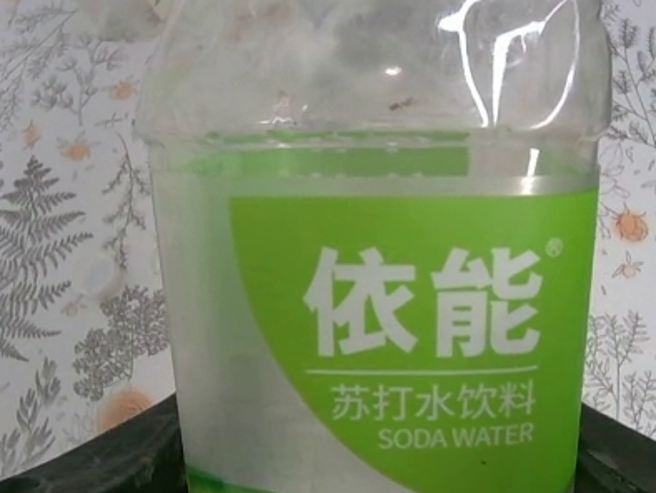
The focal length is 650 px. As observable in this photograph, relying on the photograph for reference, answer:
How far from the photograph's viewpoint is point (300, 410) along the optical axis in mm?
71

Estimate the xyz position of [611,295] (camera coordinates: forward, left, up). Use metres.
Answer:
(0.391, -0.176, -0.030)

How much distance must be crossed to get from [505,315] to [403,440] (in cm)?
1.8

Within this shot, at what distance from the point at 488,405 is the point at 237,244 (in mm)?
33

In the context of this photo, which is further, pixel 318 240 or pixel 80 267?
pixel 80 267

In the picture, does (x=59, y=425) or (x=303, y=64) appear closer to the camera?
(x=303, y=64)

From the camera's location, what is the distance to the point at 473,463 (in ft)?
0.238

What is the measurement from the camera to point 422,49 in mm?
68

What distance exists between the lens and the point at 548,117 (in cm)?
6.8

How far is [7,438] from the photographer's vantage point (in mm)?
436

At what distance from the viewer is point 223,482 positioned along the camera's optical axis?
0.255ft

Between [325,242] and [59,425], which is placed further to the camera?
[59,425]

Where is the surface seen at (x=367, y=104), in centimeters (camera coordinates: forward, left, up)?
(6.7, -0.4, 1.4)

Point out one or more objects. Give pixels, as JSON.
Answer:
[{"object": "soda water bottle", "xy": [380, 298]}]

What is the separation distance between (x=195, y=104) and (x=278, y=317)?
0.082 feet

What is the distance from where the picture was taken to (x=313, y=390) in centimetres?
7.1

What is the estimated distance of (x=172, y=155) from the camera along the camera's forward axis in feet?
0.244
